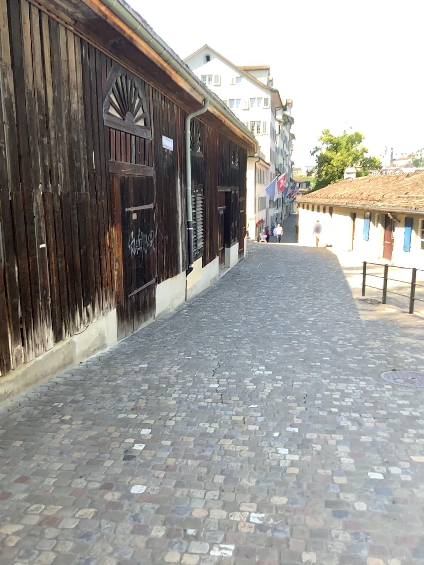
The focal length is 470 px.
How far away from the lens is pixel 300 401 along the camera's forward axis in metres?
4.57

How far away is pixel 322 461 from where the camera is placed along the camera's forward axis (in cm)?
331

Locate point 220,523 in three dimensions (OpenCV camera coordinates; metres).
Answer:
(0.04, 1.33, 2.58)

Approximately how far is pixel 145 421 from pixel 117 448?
55 centimetres

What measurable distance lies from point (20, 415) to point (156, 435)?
52.3 inches

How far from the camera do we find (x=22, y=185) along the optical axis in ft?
15.2

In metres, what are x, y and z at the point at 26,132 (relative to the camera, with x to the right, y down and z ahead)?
(-1.87, -1.49, 4.71)

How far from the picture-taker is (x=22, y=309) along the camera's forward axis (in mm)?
4703

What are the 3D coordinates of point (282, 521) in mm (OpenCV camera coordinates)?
(384, 1323, 2590)

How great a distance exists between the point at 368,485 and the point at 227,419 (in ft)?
4.75

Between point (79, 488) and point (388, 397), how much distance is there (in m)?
3.15

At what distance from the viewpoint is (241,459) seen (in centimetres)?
338

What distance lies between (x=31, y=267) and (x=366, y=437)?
3.55m

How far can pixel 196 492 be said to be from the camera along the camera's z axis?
2.91 metres

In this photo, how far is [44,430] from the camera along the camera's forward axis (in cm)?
386

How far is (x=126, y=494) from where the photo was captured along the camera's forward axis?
2.87 metres

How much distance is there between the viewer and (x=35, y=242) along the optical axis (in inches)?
192
